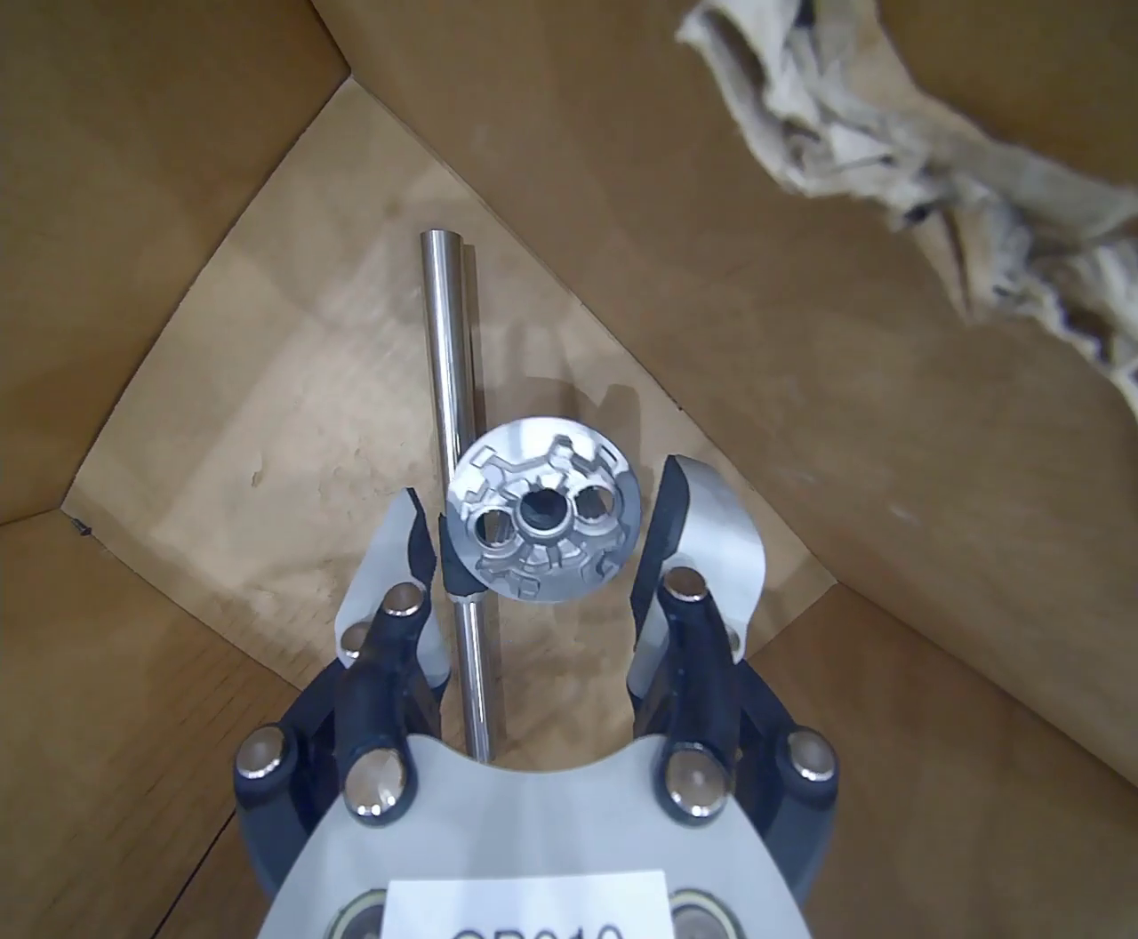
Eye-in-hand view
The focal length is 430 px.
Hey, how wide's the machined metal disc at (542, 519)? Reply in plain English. The physical width of the machined metal disc at (542, 519) comes out to 56 mm.
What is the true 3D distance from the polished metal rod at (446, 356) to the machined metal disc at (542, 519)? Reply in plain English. The actual distance between the polished metal rod at (446, 356) and the machined metal disc at (542, 519) is close to 70 mm.
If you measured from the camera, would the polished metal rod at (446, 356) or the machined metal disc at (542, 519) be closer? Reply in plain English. Between the polished metal rod at (446, 356) and the machined metal disc at (542, 519), the one that comes first in depth is the machined metal disc.
